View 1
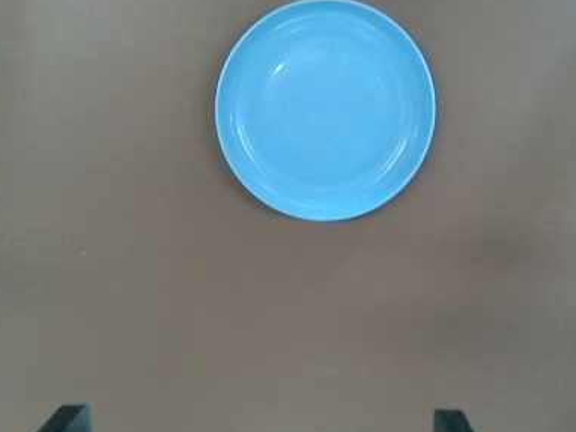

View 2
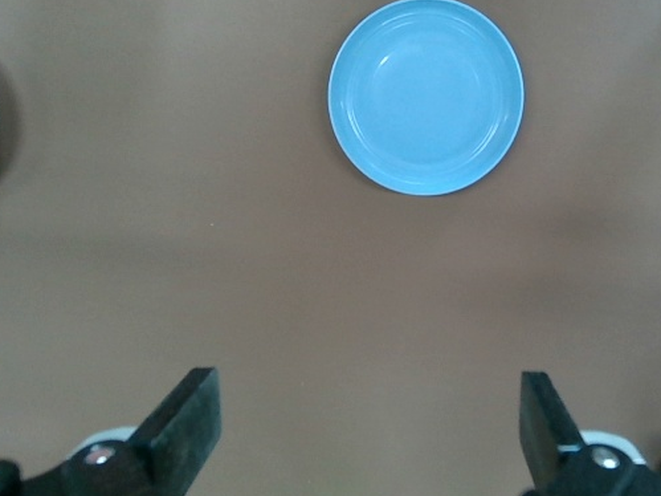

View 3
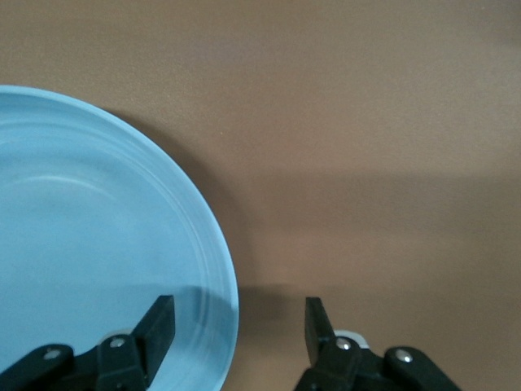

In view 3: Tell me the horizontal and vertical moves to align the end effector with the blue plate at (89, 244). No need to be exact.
left by 79 mm; up by 35 mm
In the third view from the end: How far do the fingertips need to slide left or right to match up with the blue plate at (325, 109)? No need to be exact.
right by 33 mm
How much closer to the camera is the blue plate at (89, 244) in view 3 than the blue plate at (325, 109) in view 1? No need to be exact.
382 mm
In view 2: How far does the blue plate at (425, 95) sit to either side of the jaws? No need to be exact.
right by 33 mm
